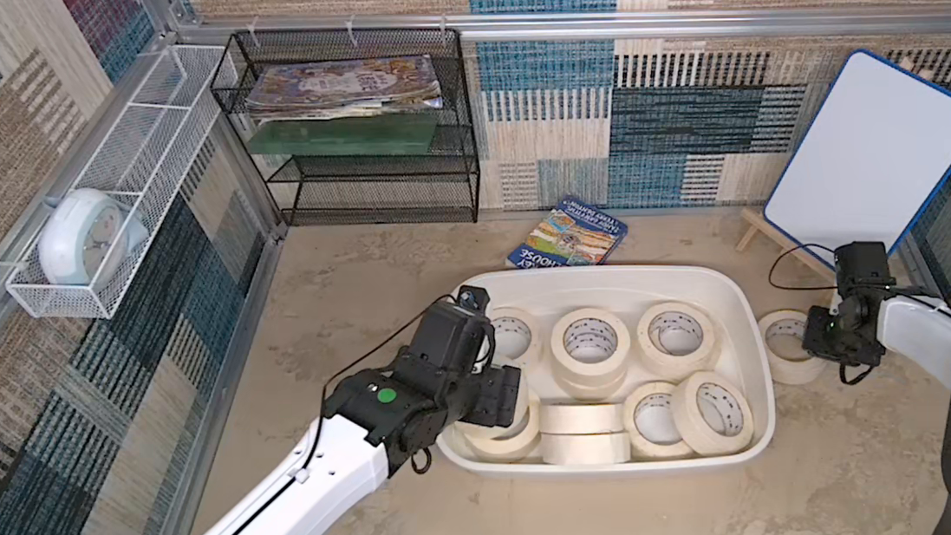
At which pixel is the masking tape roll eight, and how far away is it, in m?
(556, 446), 0.852 m
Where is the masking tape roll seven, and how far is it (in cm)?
(578, 417), 88.2 cm
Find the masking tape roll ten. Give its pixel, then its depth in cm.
(712, 415), 95.9 cm
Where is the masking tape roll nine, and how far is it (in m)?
(651, 431), 0.943 m
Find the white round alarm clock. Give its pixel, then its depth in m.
(84, 241), 0.629 m
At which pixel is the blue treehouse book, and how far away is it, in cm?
(572, 232), 116.9 cm
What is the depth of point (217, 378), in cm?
107.3
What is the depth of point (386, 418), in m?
0.537
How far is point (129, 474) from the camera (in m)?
0.855
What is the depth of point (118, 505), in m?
0.827
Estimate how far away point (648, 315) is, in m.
1.003
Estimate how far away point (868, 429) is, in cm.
96.0
